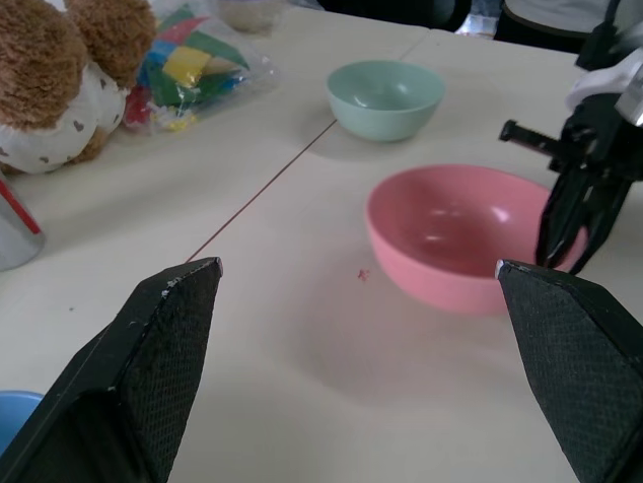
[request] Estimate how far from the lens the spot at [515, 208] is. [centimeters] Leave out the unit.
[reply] 28.6
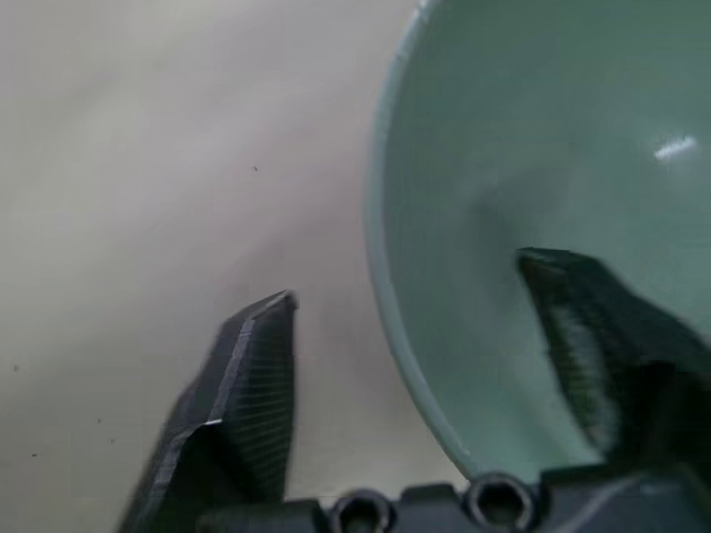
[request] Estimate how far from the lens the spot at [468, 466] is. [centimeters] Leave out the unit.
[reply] 7.5
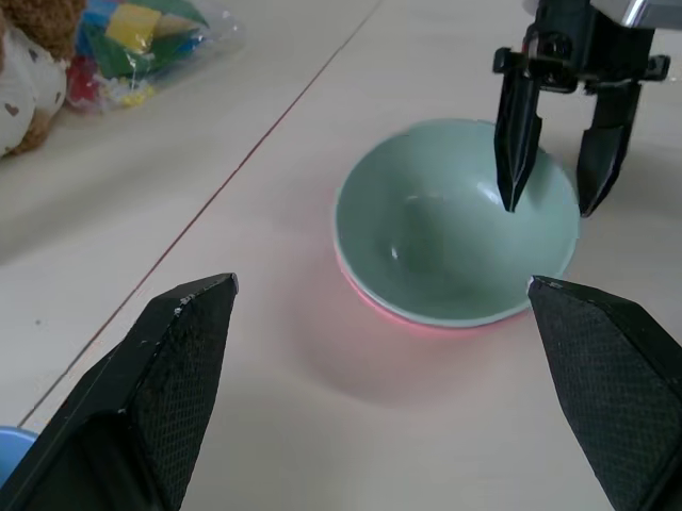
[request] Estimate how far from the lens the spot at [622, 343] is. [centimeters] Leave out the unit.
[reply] 6.8
